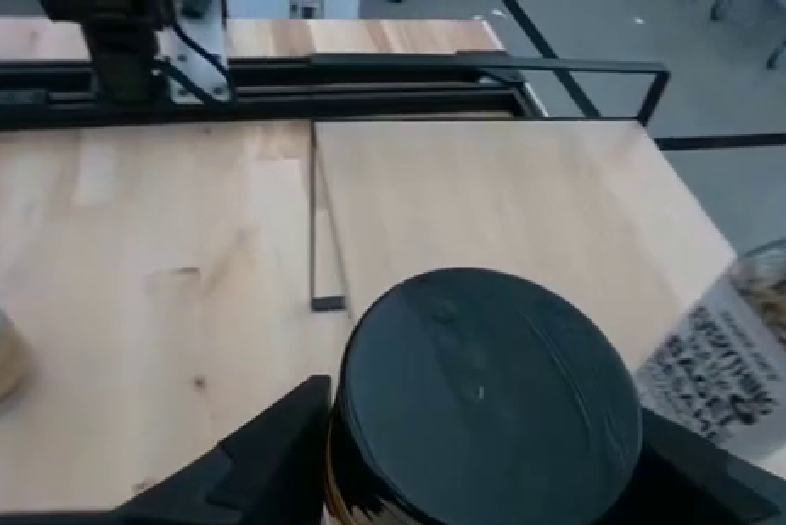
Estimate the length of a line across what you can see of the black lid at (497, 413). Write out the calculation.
Actual size ≈ 4.2 cm
Endpoints: (350, 339), (628, 479)
Size in the image = √((628 - 350)² + (479 - 339)²) = 311 px
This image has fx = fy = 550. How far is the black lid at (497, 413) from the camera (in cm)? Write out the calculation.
Distance from the camera = focal length × actual size / size in the image = 550 × 4.2 / 311 = 7.4 cm
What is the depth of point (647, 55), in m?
2.335
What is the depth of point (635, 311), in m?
0.240
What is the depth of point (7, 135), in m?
0.461
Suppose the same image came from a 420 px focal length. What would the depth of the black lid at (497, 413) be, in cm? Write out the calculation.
Distance from the camera = focal length × actual size / size in the image = 420 × 4.2 / 311 = 5.7 cm
